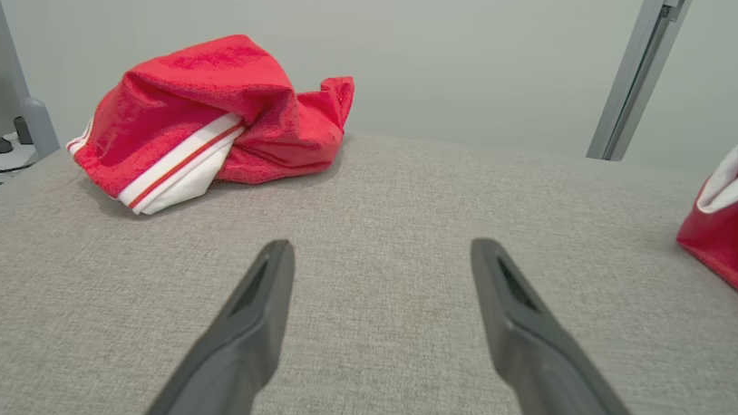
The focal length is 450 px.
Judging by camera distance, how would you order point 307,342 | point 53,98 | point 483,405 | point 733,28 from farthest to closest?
point 53,98 > point 733,28 > point 307,342 > point 483,405

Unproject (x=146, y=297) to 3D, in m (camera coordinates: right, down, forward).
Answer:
(-0.114, 0.047, 0.239)

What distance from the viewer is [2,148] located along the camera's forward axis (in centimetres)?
110.2

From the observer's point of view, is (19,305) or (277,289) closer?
(277,289)

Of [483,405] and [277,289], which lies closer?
[277,289]

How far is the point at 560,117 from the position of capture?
0.685 m

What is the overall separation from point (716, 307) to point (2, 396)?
0.357 meters

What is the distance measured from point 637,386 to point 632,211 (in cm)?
17.0

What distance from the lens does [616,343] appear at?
221 mm

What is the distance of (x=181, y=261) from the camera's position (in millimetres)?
261

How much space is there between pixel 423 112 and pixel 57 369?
59.1 cm

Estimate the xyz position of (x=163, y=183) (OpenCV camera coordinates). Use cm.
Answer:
(-12.9, -1.5, 29.0)

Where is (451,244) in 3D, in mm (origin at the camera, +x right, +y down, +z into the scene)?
(52, 23, 282)

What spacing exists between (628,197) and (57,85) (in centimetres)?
84.7

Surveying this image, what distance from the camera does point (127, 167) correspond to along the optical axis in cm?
28.9

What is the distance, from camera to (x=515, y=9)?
0.605 metres

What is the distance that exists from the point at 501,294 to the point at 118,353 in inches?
7.67

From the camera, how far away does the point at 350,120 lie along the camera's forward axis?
0.723 meters

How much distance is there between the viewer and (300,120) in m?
0.322

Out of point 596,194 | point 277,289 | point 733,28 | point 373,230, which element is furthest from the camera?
point 733,28

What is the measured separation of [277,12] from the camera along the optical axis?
641mm

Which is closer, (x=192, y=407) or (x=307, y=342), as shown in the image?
(x=192, y=407)

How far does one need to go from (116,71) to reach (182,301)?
63.0cm
